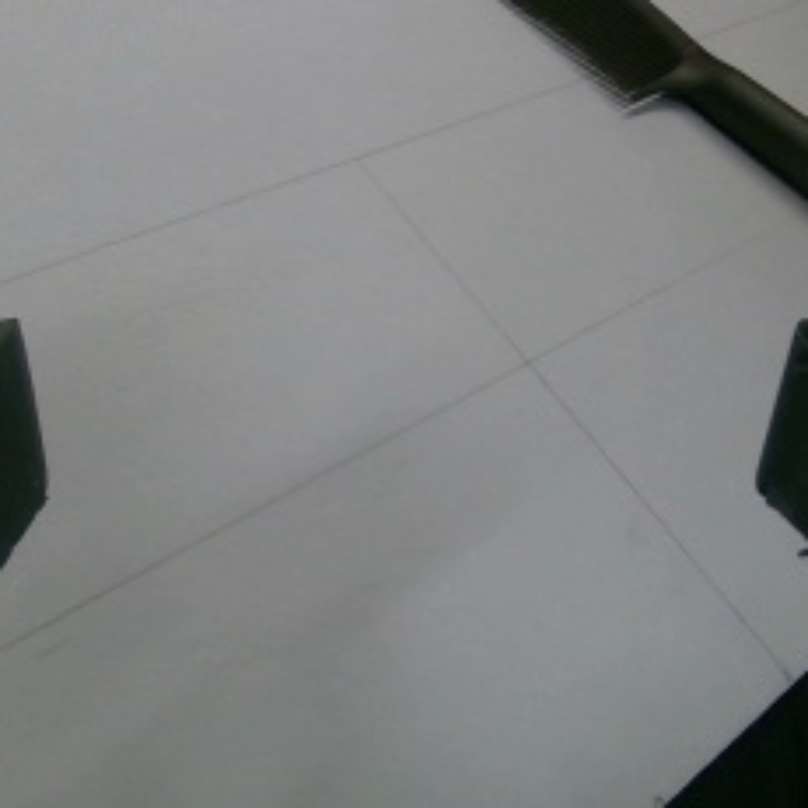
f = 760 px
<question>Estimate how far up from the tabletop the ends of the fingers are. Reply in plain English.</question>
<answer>The fingertips are 8.7 centimetres off the tabletop.</answer>
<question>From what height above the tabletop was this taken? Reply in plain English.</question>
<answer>The camera is 17.7 centimetres above the tabletop.</answer>
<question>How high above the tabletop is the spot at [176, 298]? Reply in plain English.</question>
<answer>Measured up from the tabletop, the spot at [176, 298] is at 0.0 centimetres.</answer>
